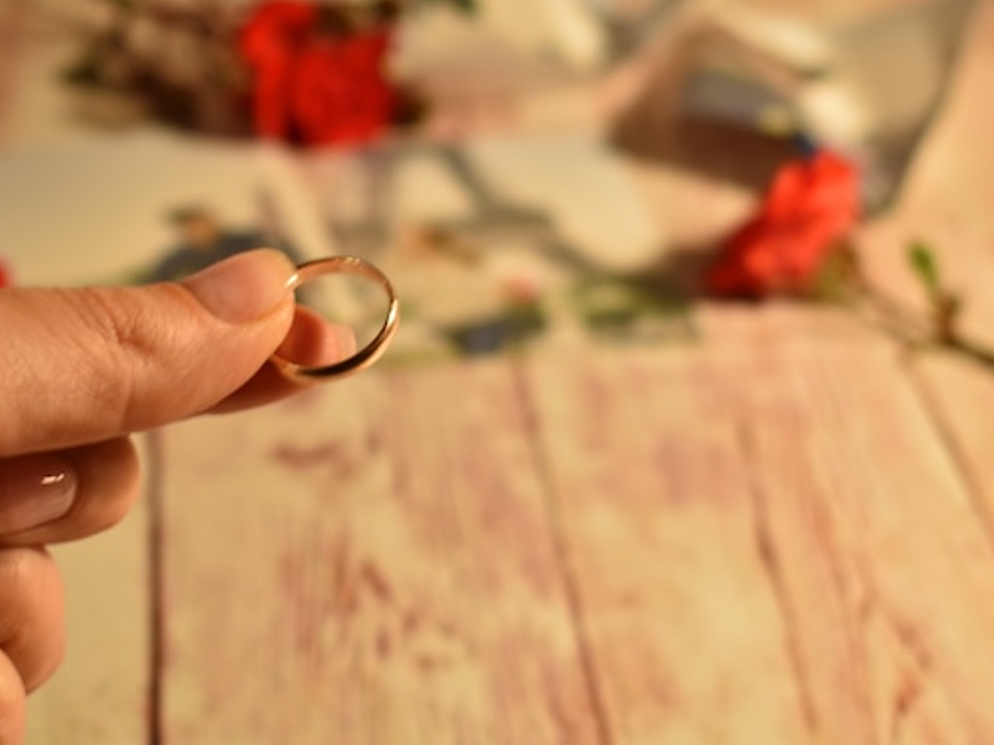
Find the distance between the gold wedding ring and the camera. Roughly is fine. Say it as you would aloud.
Thirty-five centimetres
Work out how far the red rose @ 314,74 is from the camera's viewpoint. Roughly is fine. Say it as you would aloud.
Fifty-five centimetres
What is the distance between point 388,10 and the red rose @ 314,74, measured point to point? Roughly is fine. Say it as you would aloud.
Four centimetres
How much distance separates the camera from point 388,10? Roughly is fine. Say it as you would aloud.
Fifty-seven centimetres
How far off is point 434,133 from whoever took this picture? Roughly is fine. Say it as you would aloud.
Fifty-six centimetres
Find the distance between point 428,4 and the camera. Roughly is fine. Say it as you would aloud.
Fifty-seven centimetres
